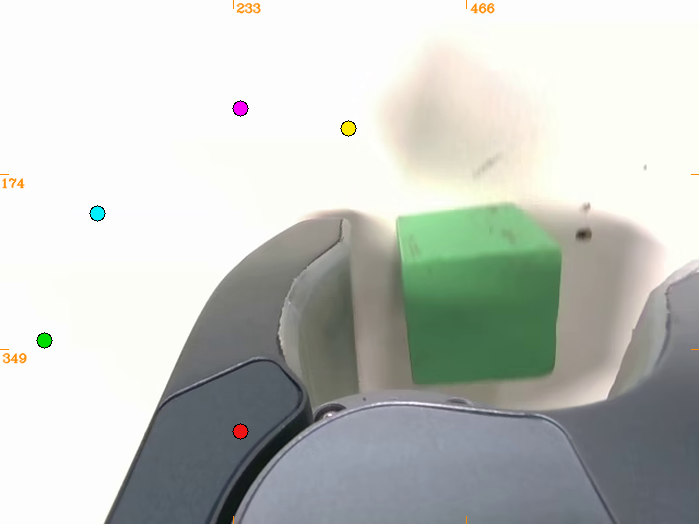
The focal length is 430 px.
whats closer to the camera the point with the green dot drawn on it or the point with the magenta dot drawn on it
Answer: The point with the magenta dot drawn on it.
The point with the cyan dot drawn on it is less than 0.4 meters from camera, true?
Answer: Yes.
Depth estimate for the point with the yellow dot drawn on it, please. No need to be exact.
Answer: About 0.14 meters.
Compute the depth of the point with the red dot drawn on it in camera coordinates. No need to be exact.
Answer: About 0.06 meters.
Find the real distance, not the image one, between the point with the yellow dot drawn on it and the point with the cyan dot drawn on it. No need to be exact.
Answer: About 0.10 meters.
